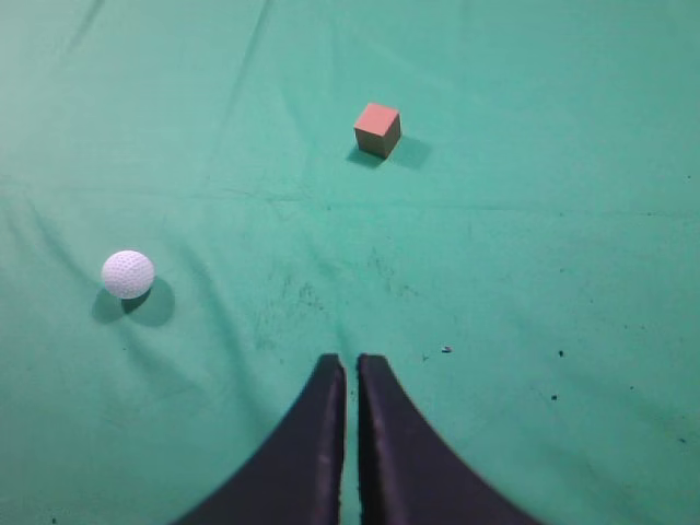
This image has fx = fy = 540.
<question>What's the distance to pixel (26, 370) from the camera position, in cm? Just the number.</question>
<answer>43.6</answer>
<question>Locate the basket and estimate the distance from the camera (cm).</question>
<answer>not in this picture</answer>
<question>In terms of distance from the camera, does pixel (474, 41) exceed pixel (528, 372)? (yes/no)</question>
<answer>yes</answer>
